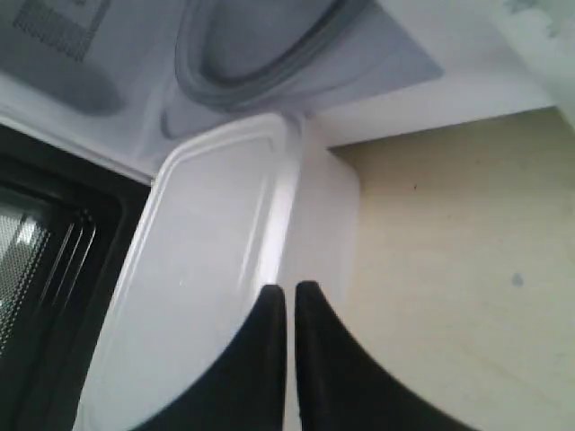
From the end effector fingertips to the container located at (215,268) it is 0.081 m.
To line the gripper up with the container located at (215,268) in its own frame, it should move 0.030 m left and 0.026 m down.
